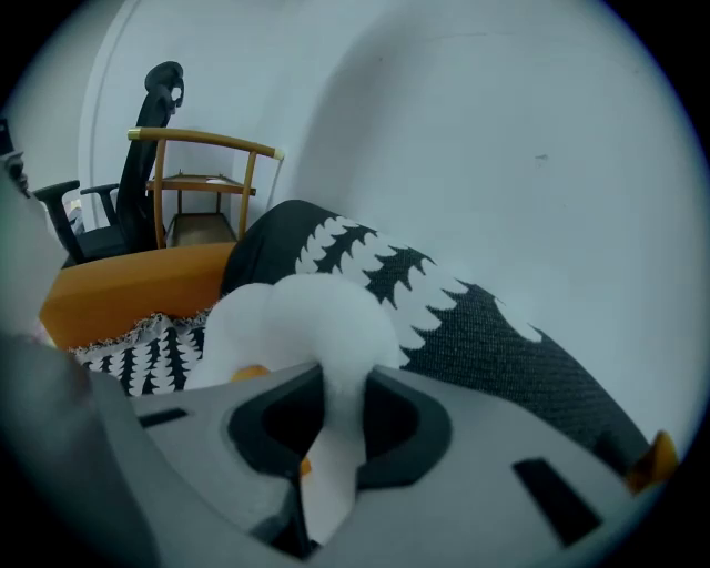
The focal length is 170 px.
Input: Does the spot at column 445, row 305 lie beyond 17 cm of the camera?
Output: no
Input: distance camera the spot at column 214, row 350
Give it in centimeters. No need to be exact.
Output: 17 cm
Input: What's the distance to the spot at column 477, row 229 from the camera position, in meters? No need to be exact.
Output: 0.13 m
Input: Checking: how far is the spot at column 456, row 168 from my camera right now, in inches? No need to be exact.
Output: 5 in
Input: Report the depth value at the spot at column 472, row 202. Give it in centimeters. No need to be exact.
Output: 13 cm
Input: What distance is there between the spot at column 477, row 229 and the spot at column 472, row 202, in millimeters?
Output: 26 mm
